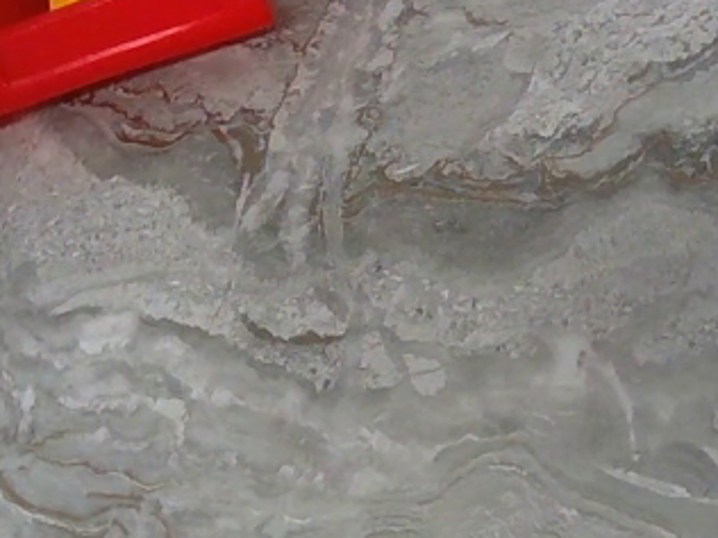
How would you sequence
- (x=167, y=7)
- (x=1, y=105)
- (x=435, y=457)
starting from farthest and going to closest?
(x=1, y=105), (x=167, y=7), (x=435, y=457)

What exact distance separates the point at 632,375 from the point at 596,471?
0.101 ft

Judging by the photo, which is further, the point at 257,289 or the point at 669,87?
the point at 257,289

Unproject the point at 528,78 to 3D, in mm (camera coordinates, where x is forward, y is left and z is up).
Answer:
(313, -61, 68)

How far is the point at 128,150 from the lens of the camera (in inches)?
14.49

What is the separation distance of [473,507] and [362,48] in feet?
0.59

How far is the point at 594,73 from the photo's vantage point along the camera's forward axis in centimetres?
30.3

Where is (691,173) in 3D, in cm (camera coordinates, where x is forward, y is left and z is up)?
(27.6, -10.8, 3.1)

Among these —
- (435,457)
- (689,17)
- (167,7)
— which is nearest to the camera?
(435,457)

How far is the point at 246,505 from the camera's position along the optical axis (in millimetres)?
293

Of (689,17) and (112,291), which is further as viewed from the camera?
(112,291)

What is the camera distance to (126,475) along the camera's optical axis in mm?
314

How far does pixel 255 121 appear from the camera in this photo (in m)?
0.35

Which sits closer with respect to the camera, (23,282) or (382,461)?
(382,461)

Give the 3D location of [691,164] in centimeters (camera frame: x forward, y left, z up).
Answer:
(27.8, -10.8, 3.4)

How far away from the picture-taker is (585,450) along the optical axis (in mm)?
258

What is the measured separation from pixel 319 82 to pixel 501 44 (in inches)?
2.83

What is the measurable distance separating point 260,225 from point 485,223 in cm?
8.5

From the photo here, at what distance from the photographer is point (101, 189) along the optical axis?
36.5cm

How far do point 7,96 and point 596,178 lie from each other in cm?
22.5

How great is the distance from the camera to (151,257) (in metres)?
0.34

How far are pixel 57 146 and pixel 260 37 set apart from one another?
96 millimetres

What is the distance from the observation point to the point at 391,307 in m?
0.30
